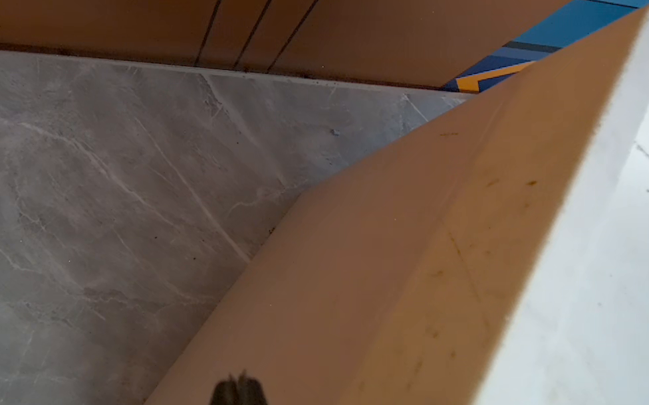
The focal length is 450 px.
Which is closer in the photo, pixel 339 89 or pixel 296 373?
pixel 296 373

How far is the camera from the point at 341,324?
0.167m

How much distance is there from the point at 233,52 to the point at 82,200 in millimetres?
178

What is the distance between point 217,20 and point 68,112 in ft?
0.458

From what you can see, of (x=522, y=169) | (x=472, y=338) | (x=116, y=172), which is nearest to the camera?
(x=472, y=338)

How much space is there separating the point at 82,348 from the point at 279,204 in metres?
0.187

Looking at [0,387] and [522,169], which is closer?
[522,169]

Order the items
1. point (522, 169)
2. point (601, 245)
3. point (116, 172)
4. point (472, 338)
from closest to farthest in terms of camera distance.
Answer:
point (472, 338), point (522, 169), point (601, 245), point (116, 172)

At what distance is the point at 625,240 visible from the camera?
0.191 meters

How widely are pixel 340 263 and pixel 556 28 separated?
14.00 inches

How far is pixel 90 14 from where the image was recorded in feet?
0.995

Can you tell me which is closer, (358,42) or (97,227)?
(97,227)

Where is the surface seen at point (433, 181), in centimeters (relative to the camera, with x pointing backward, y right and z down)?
(-19.2, 4.2, -0.9)

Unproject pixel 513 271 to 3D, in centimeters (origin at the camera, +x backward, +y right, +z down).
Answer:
(-12.0, 4.4, 1.5)

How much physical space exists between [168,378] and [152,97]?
209 mm

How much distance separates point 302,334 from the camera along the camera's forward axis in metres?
0.187

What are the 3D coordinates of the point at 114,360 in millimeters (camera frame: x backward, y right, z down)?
(-316, -154, 107)

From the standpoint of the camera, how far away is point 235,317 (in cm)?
28.5

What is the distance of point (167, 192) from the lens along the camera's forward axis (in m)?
0.353

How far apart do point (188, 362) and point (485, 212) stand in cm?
23.1

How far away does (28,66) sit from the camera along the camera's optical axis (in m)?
0.317

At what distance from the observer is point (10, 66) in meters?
0.311

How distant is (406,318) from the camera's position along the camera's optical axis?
139mm
